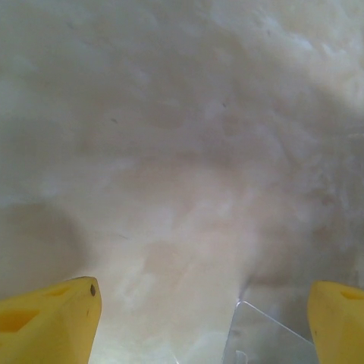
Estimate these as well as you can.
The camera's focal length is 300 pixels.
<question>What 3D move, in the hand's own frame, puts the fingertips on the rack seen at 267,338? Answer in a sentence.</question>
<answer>1.3 inches to the right, 2.7 inches down and 1.3 inches forward to get there.</answer>
